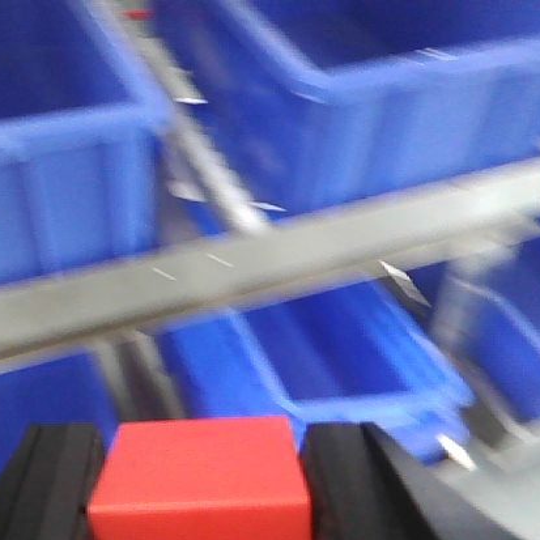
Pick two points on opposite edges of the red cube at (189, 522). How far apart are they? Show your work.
Physical size ≈ 3.3 cm
Edges: (90, 522), (310, 522)
Size in pixels = 310 − 90 = 220 px
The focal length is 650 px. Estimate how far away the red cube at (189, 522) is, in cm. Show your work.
Depth = focal length × physical size / size in pixels = 650 × 3.3 / 220 = 9.8 cm
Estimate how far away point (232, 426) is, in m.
0.119
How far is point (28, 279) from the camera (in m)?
0.595
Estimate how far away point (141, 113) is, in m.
0.531
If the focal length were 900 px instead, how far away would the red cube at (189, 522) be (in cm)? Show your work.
Depth = focal length × physical size / size in pixels = 900 × 3.3 / 220 = 13.5 cm
